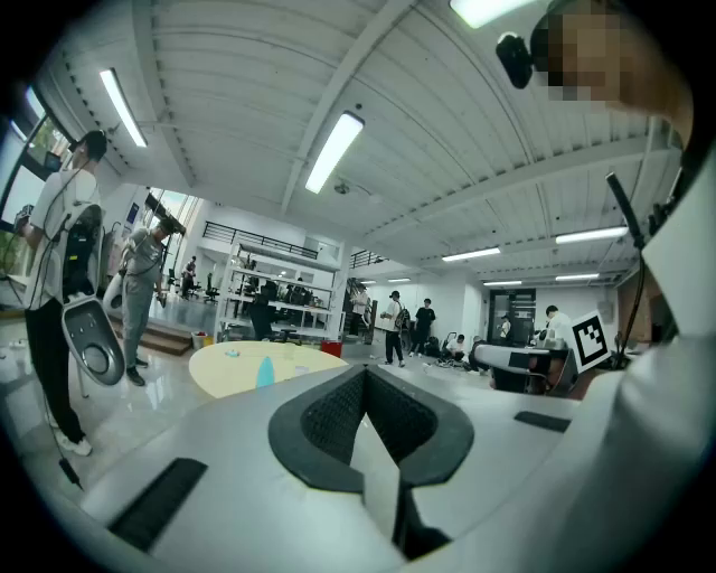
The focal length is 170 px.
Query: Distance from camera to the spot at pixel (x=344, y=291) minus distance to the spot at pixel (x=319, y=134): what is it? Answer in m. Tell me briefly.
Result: Looks like 1.79 m.
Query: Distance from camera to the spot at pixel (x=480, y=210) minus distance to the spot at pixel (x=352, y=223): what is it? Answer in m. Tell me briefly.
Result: Looks like -1.28 m.
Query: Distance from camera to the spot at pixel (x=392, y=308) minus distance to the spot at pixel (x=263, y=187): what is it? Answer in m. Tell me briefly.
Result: Looks like 1.28 m.
